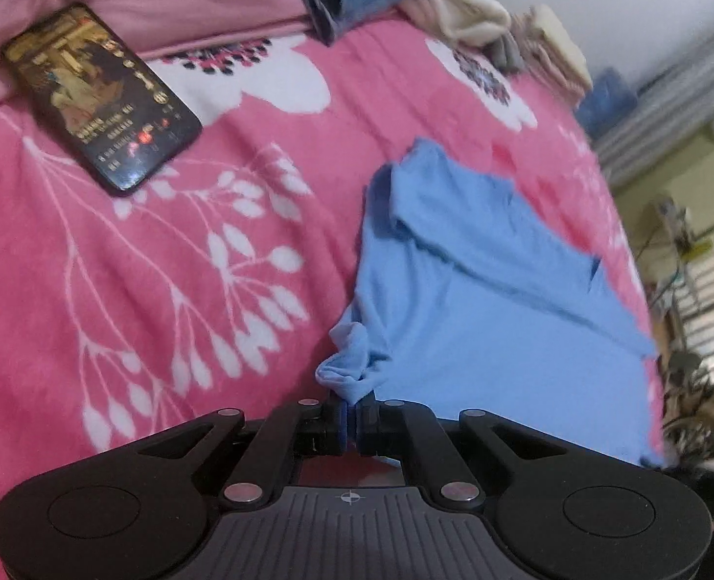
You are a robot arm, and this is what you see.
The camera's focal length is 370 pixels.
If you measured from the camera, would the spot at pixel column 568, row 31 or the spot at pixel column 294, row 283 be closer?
spot at pixel column 294, row 283
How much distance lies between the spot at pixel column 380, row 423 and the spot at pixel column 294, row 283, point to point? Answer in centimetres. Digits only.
9.3
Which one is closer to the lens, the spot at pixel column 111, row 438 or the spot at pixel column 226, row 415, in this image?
spot at pixel column 226, row 415
